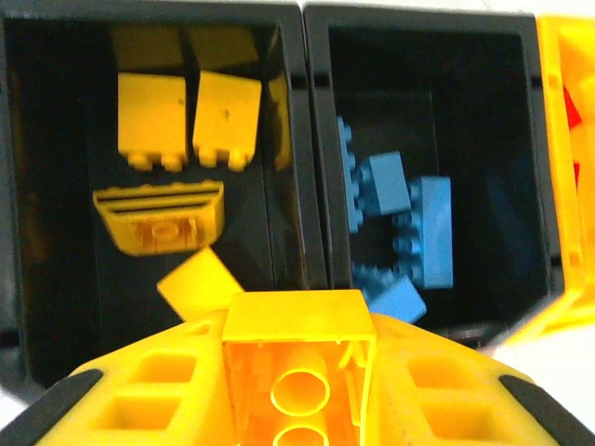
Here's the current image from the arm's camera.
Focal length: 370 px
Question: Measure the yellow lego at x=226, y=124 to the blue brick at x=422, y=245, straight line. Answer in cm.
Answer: About 12.8 centimetres.

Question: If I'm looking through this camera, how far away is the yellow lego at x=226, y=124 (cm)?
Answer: It's about 18.7 centimetres away.

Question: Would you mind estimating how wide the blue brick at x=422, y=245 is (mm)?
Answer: 32 millimetres

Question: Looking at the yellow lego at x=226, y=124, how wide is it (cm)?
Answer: Probably around 3.1 centimetres.

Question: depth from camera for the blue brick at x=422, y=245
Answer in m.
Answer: Somewhere near 0.211 metres.

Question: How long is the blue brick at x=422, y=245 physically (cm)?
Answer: close to 6.4 centimetres

